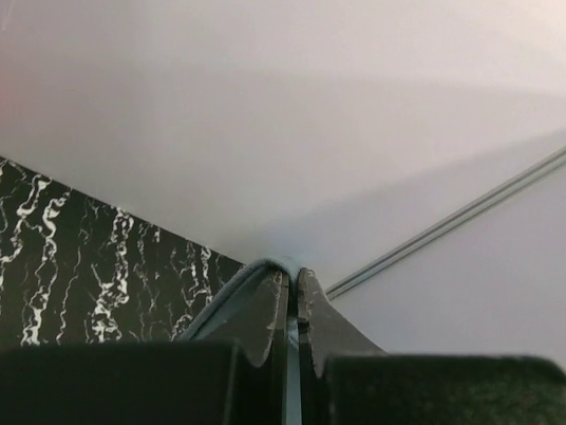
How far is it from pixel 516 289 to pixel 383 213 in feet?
1.139

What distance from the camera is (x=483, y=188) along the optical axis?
99.5cm

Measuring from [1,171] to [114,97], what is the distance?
0.242 meters

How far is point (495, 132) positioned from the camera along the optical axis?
2.828 ft

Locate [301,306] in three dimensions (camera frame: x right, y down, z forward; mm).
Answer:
(5, 24, 103)

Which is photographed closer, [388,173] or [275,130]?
[275,130]

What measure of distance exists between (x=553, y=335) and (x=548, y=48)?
0.565m

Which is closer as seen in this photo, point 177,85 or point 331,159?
point 177,85

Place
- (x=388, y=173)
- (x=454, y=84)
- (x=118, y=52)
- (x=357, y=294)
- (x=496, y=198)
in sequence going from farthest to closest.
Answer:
1. (x=357, y=294)
2. (x=496, y=198)
3. (x=388, y=173)
4. (x=454, y=84)
5. (x=118, y=52)

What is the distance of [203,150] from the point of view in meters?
0.796

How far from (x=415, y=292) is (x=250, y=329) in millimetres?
1053

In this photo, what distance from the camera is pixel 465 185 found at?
3.202 ft

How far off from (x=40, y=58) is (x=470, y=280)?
0.972 metres

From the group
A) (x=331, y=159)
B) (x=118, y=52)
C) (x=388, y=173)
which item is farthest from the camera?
(x=388, y=173)

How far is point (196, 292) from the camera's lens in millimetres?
903

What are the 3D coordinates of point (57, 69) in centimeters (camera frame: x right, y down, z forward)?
(-34.2, -21.7, 64.2)

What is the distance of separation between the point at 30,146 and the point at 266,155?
1.379ft

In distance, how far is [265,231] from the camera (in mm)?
1001

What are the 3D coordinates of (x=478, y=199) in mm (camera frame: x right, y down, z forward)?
(495, -33, 1017)

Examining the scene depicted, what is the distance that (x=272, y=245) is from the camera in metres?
1.054

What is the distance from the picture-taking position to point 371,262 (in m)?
1.170

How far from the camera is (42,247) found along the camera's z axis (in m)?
0.701

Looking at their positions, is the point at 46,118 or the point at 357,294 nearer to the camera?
the point at 46,118
